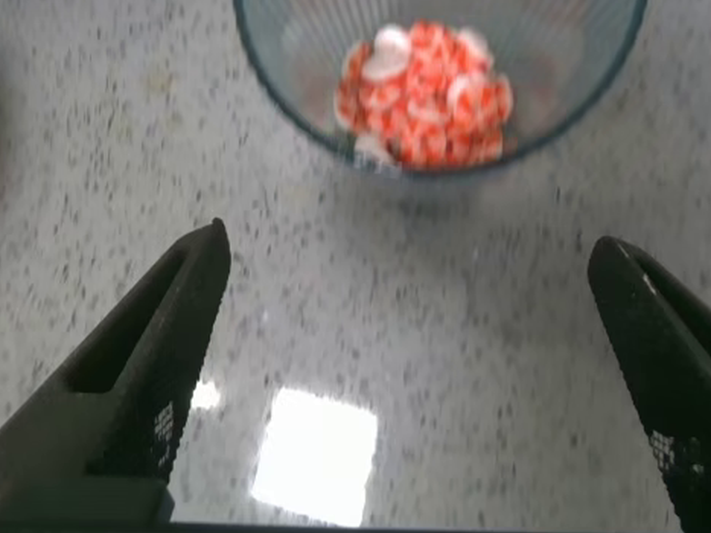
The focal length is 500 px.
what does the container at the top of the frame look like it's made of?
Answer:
It looks like clear glass, or possibly clear plastic.
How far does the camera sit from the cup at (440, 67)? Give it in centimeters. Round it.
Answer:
18
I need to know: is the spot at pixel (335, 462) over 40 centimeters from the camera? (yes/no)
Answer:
no
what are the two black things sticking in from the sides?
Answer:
the gripper's fingers
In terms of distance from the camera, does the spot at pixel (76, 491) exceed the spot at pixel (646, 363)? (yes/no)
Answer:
no
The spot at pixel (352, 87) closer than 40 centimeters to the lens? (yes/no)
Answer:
yes
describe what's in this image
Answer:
A clear bowl holding small orange-red and white pieces sits on a speckled grey surface, with two black gripper fingers at the left and right edges.
